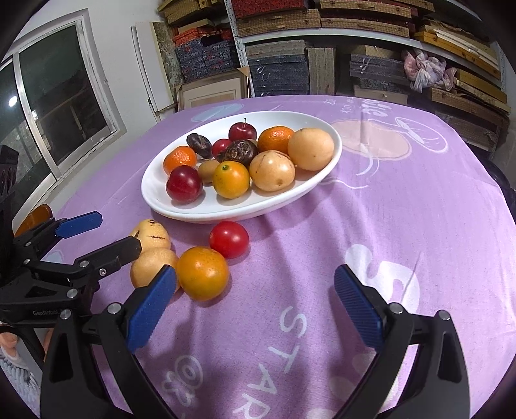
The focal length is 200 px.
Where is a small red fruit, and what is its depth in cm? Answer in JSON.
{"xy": [183, 184], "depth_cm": 19.1}
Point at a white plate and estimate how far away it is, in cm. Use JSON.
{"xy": [154, 175], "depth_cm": 24.8}
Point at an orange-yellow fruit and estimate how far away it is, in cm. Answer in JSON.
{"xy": [273, 139], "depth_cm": 20.4}
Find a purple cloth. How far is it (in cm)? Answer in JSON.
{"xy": [409, 208], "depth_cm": 16.1}
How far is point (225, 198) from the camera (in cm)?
20.9
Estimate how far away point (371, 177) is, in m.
0.204
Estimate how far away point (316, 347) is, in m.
0.101
